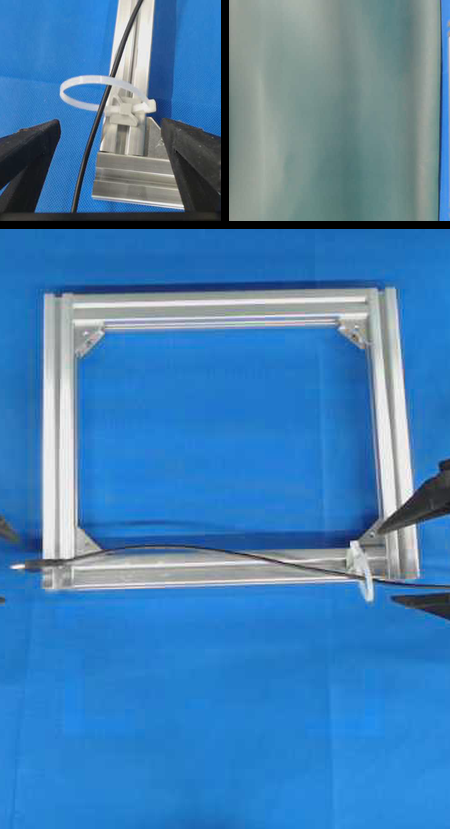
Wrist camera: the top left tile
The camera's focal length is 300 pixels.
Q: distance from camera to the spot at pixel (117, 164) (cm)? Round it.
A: ~20 centimetres
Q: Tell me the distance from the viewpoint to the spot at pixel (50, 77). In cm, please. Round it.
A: ~26 centimetres
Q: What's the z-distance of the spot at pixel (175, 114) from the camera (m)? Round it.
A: ~0.24 metres
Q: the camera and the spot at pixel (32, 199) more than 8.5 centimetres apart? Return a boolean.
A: true
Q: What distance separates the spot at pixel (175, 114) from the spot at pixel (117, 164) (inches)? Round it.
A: ~3 inches
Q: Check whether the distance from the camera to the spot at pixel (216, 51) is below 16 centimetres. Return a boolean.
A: false
